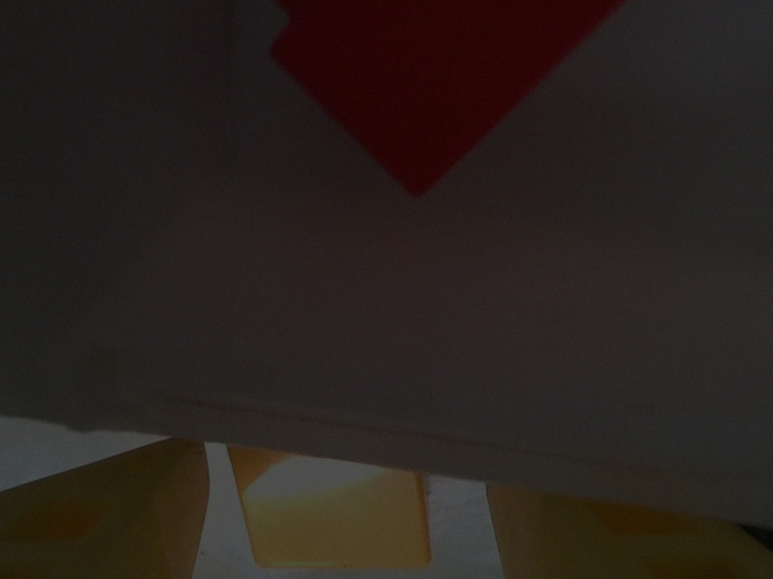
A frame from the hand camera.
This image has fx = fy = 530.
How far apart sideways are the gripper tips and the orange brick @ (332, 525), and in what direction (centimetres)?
left by 0.3 cm

